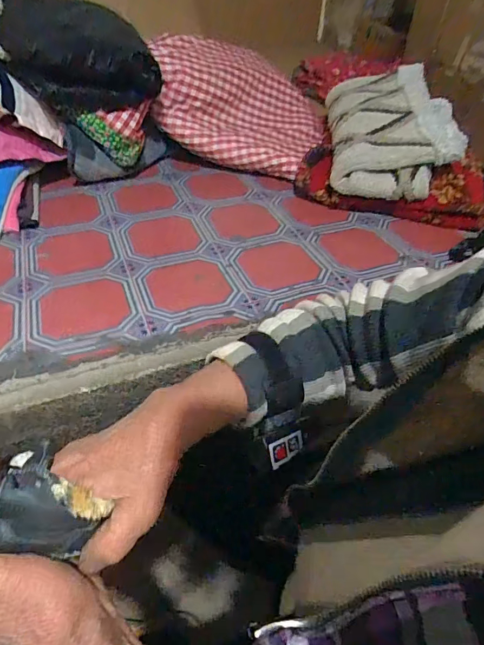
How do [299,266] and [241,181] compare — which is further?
[241,181]

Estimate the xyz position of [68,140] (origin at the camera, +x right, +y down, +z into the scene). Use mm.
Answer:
(-366, -384, 881)

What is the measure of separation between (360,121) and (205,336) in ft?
2.092

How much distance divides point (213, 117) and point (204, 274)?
515 millimetres

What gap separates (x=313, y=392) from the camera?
368mm

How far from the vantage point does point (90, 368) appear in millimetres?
554

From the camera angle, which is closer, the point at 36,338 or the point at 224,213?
the point at 36,338

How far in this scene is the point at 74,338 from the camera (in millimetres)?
590

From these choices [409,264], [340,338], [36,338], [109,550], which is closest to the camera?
[109,550]

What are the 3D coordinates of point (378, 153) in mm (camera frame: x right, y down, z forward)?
(264, -329, 811)

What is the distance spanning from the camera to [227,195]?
44.17 inches

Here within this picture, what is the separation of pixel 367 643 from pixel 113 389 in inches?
16.64

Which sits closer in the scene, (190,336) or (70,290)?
(190,336)

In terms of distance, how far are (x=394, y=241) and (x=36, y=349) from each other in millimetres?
663

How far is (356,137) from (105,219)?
1.795ft

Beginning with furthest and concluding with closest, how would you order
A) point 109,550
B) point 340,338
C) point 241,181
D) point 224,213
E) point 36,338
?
point 241,181 → point 224,213 → point 36,338 → point 340,338 → point 109,550

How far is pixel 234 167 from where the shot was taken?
1014 mm

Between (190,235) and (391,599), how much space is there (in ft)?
2.458

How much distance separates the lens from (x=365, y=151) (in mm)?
828

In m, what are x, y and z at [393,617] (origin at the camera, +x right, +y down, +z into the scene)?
(0.070, 0.136, 0.192)

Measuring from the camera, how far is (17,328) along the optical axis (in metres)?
0.595

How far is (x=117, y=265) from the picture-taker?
73.6cm

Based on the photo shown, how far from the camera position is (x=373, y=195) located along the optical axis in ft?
2.796
